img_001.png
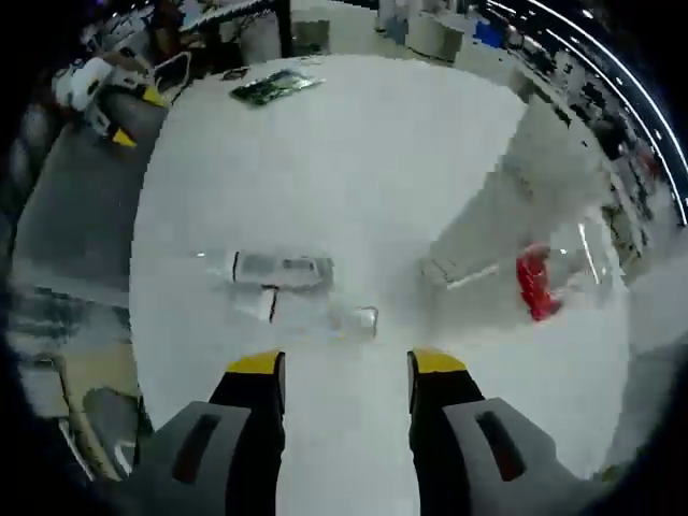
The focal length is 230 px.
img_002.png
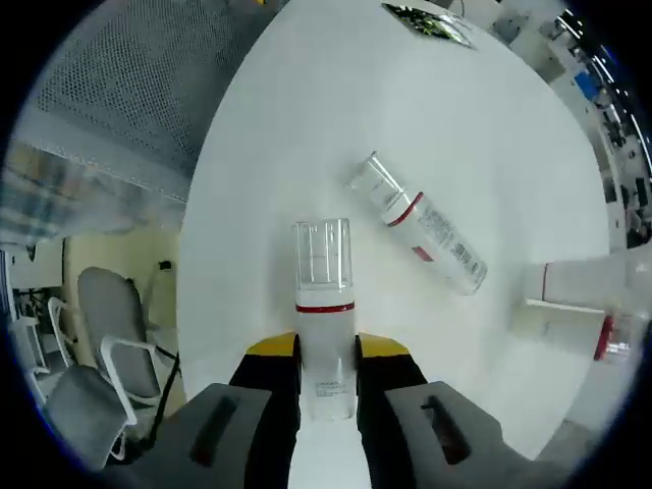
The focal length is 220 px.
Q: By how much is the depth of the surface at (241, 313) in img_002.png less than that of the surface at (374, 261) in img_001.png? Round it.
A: 8 cm
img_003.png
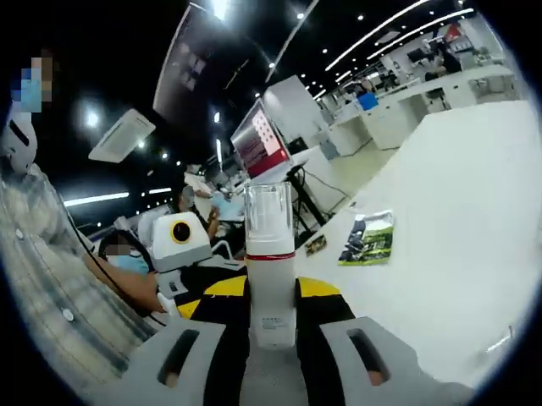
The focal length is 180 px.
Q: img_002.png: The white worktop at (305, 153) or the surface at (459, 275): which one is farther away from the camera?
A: The white worktop at (305, 153)
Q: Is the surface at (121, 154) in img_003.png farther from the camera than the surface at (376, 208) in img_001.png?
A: Yes
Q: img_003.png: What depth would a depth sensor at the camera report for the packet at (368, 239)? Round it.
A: 33 cm
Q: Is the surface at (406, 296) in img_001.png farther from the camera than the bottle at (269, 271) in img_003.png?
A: Yes
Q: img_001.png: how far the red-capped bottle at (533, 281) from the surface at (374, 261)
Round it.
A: 14 cm
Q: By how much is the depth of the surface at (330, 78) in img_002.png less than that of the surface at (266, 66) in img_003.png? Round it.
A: 318 cm
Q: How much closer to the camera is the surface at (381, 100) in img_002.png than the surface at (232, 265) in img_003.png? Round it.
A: 4 cm
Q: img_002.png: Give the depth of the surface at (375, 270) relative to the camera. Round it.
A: 14 cm
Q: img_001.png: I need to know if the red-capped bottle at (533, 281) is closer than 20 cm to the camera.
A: Yes
